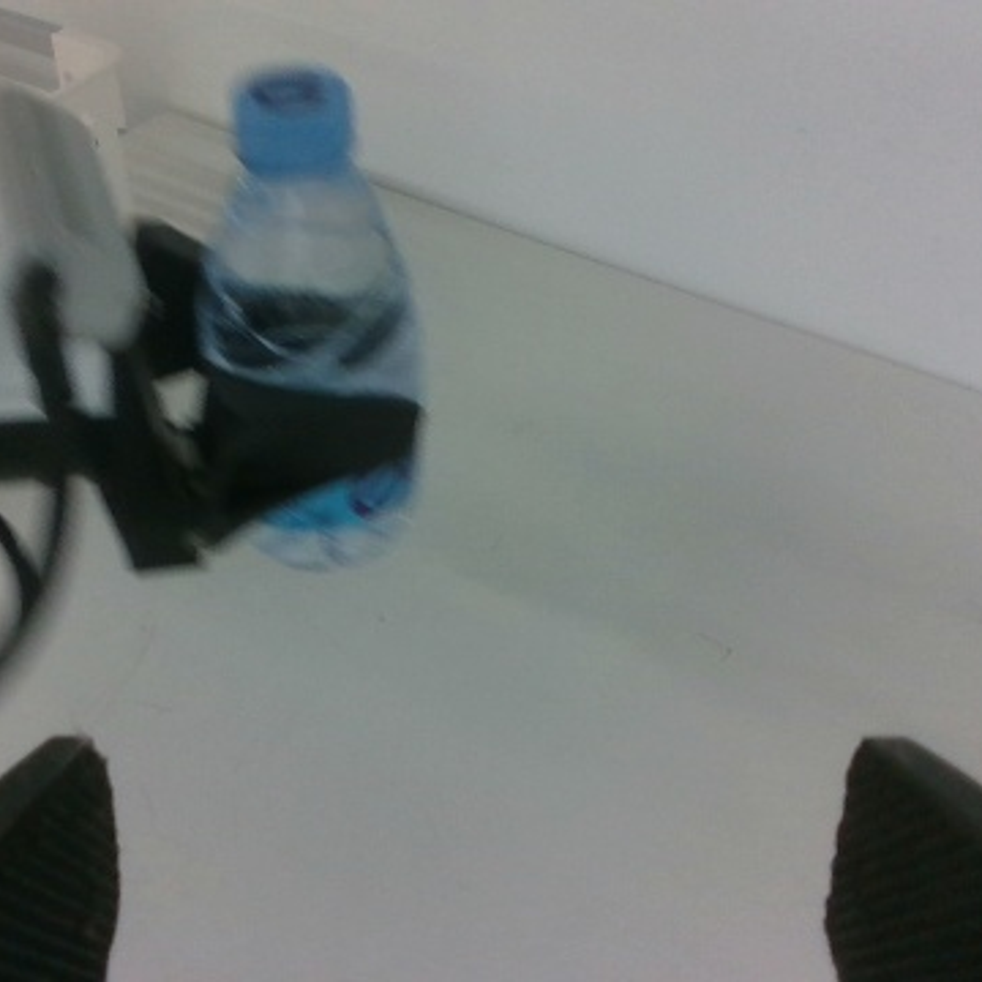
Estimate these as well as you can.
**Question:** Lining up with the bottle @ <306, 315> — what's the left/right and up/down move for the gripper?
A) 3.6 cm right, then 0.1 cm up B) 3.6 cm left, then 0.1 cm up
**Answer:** B

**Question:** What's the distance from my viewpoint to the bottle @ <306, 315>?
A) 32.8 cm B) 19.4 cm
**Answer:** A

